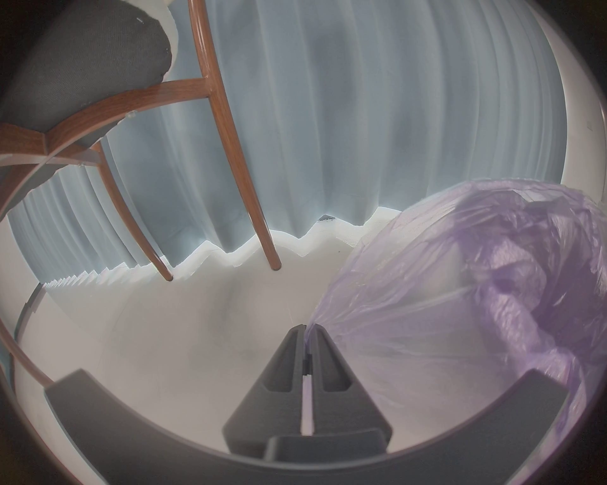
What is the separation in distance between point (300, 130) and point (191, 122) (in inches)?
9.95

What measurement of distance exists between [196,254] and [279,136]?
0.463 meters

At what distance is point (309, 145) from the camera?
14.64 inches

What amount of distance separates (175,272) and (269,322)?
401 millimetres

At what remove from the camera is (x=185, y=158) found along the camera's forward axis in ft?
1.002

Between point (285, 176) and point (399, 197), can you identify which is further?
point (399, 197)

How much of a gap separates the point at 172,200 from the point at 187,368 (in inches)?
16.44

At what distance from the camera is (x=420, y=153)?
36.0 centimetres

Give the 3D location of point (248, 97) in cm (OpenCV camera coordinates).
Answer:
(-12.6, -33.8, 29.0)

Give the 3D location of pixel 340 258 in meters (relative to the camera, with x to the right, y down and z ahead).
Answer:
(0.096, 0.040, 0.418)

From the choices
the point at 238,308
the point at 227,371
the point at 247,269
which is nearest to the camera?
the point at 227,371

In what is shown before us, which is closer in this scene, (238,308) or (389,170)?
(238,308)

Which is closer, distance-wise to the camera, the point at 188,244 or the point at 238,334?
the point at 238,334

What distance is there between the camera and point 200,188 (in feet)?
1.126

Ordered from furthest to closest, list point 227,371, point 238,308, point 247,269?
point 247,269, point 238,308, point 227,371

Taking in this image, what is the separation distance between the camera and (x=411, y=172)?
406 mm

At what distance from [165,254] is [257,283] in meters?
0.307

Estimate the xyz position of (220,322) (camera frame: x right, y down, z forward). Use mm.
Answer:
(-179, 173, 310)

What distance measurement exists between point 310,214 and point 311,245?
0.088 meters

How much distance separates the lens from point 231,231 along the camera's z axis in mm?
430

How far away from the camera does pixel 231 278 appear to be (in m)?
0.414

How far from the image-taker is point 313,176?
42.0 cm

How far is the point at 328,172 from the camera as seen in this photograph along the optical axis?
434 millimetres
